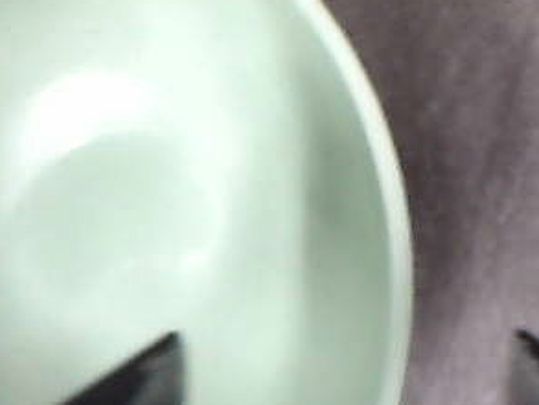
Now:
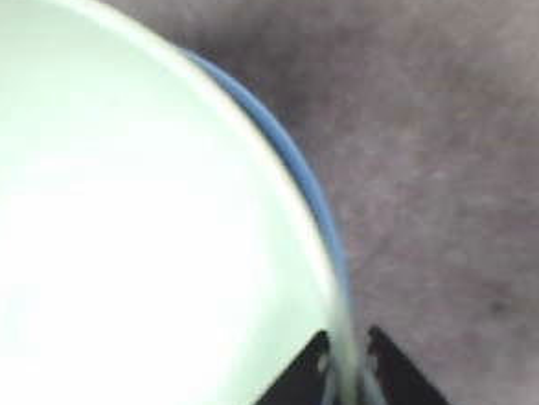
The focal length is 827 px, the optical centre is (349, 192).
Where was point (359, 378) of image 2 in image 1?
on the gripper
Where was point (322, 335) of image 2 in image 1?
on the gripper
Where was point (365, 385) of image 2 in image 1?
on the gripper
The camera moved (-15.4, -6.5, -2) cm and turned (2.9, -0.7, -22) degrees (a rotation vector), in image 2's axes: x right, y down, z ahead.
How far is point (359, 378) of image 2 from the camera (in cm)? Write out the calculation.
Same point in image 1: it moves with the camera, so can't triangulate
Estimated depth ~ 11.4 cm
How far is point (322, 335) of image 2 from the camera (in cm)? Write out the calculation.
Same point in image 1: it moves with the camera, so can't triangulate
Estimated depth ~ 12.4 cm
